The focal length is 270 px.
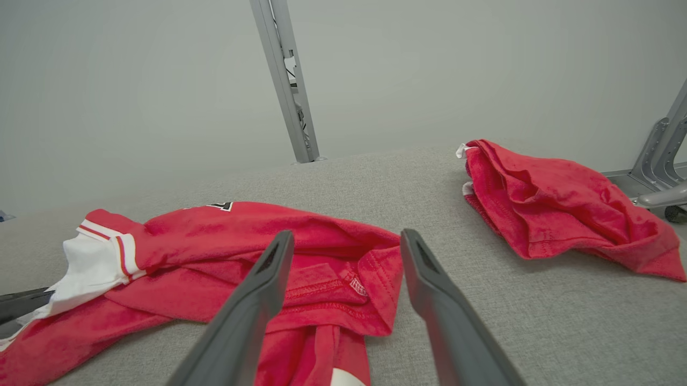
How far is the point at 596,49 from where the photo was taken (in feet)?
1.906

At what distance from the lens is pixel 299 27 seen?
559 mm

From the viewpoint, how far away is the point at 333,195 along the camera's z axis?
12.97 inches

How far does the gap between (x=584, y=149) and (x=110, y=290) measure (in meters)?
1.056

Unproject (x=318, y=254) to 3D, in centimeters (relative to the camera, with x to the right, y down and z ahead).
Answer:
(-1.9, 3.1, 20.2)

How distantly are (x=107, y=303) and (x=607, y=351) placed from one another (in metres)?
0.360

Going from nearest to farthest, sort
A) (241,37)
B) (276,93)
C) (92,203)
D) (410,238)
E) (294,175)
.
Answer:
1. (410,238)
2. (294,175)
3. (92,203)
4. (241,37)
5. (276,93)

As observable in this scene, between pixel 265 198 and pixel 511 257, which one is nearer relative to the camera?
pixel 511 257

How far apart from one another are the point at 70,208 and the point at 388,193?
1.760 feet

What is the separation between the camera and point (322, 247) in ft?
0.656

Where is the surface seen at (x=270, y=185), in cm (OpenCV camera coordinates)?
(-10.3, -4.2, 38.0)

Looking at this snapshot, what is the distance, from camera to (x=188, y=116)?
651mm

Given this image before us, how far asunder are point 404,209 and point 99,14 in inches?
29.24

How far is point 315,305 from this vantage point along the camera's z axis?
0.169 metres

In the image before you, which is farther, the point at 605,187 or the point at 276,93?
the point at 276,93

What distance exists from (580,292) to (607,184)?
5.56 inches

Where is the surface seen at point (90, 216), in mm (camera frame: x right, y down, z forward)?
(-294, 3, 300)

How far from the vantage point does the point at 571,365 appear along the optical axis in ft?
0.501

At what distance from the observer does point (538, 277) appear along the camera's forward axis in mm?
202

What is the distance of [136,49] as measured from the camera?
56.1cm

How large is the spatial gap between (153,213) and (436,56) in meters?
0.638

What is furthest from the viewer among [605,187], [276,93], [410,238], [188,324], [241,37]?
[276,93]

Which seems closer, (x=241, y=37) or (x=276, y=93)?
(x=241, y=37)
